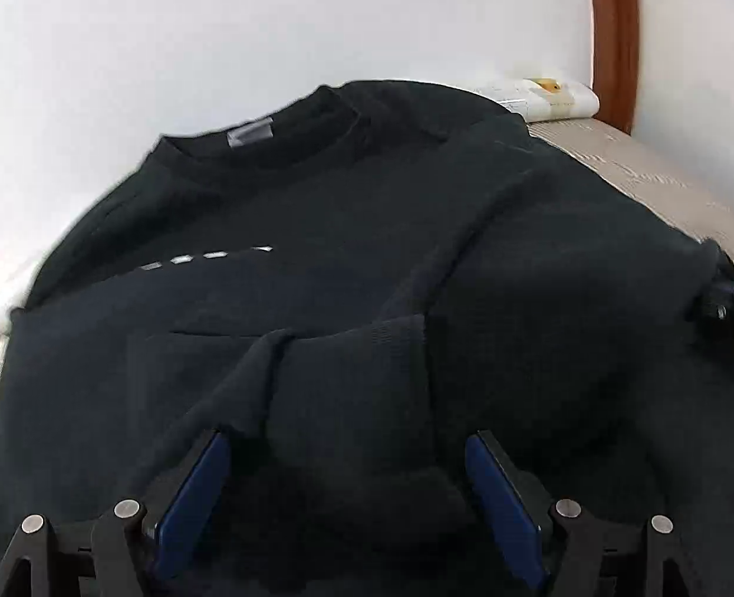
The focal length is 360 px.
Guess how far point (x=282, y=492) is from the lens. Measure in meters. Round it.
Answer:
0.10
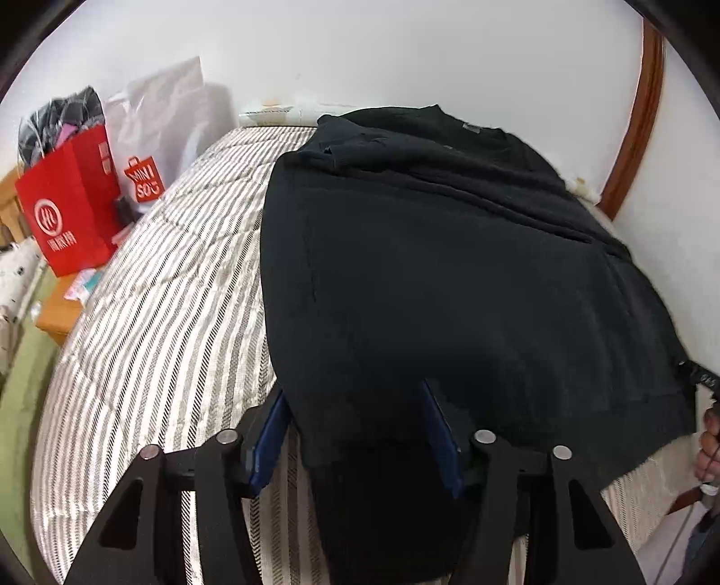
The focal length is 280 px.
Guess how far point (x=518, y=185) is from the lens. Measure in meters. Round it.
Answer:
0.28
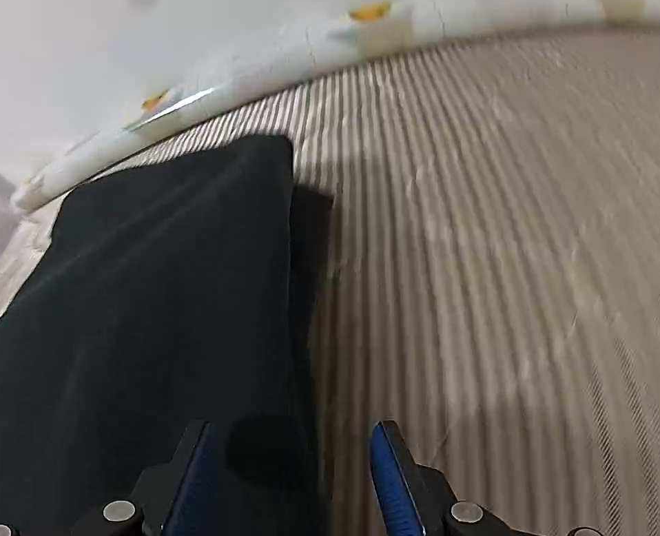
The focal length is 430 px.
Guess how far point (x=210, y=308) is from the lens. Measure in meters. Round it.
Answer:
0.17
